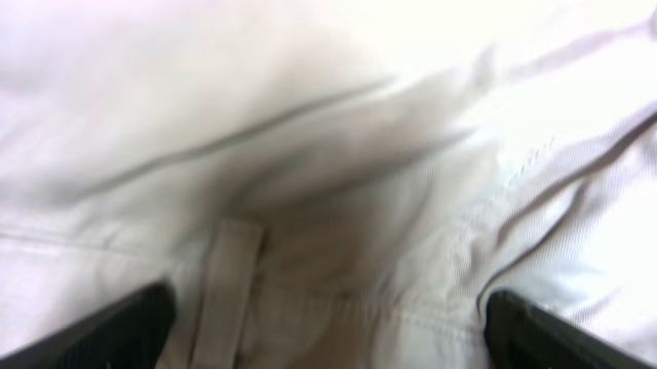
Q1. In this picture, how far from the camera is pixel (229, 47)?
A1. Close to 10.8 centimetres.

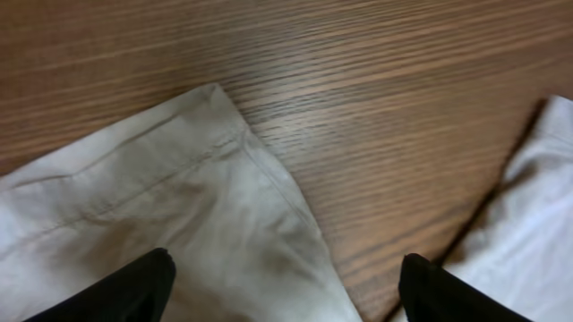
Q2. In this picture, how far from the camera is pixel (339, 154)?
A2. Close to 18.5 centimetres.

